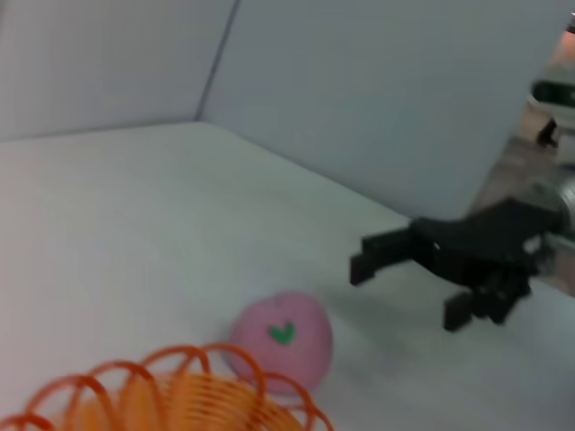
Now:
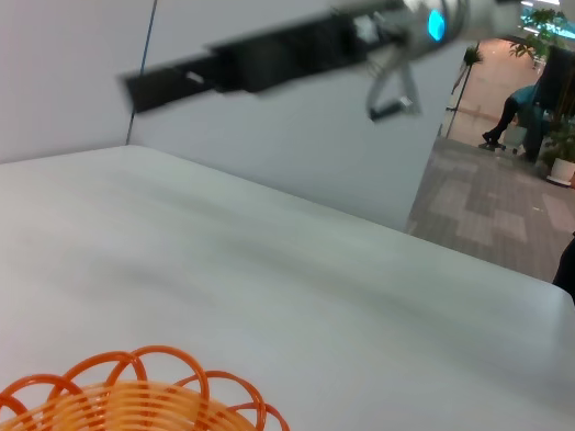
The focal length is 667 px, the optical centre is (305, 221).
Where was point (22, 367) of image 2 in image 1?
[95, 342]
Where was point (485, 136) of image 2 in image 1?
[541, 130]
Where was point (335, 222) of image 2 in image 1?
[384, 218]
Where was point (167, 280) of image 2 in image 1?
[225, 266]
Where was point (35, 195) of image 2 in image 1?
[108, 168]
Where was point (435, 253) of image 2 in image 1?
hidden
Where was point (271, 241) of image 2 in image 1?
[322, 234]
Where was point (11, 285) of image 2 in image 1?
[86, 260]
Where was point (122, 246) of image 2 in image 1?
[185, 228]
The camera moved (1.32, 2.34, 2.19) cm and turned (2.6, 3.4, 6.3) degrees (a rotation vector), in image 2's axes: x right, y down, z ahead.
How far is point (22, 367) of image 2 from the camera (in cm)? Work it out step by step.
In image 1: (95, 342)
Lens distortion: small
Corrected for the turn = (95, 342) rotated by (-2.6, -3.4, -6.3) degrees = (65, 402)
Disparity in x = 65 - 22 = 43 px
Pixels from centre = 65 - 305 = -240 px
Depth = (focal length * move right - pixels from centre * move ahead) / disparity = (667 * 1.32 - (-240) * 2.19) / 43 = (880.44 - (-525.6)) / 43 = 1406.04 / 43 = 32.7 cm
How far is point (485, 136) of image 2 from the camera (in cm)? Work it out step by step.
In image 1: (541, 130)
Lens distortion: small
Corrected for the turn = (541, 130) rotated by (-2.6, -3.4, -6.3) degrees = (487, 139)
Disparity in y = 139 - 136 = 3 px, too small to triangulate
Depth ~ 416.6 cm
